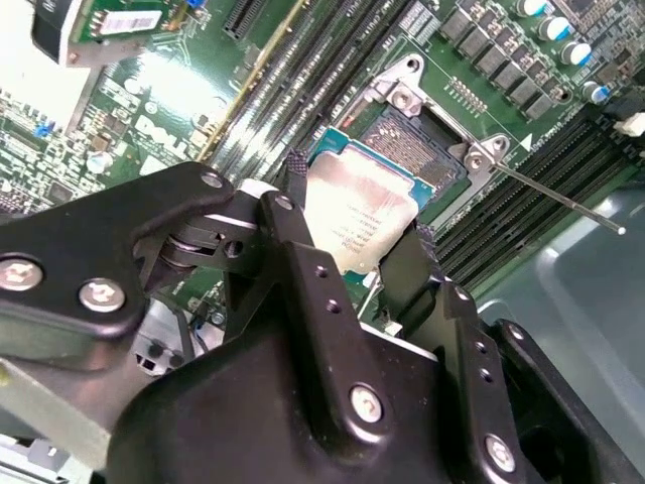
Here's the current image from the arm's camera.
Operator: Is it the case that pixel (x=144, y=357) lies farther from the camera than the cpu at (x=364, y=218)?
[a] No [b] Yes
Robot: b
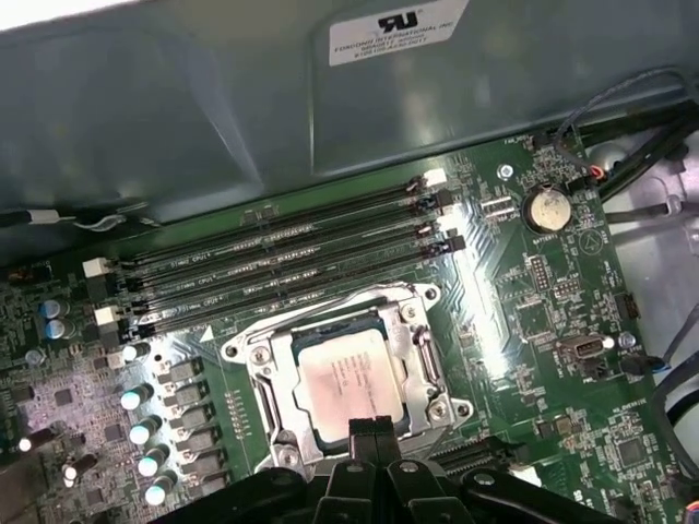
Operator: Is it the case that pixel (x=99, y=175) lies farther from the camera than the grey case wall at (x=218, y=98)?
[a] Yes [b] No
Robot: a
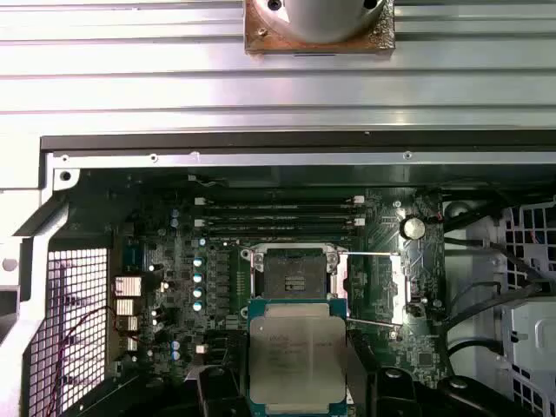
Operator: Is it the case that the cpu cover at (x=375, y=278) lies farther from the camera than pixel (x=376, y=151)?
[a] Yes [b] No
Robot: a
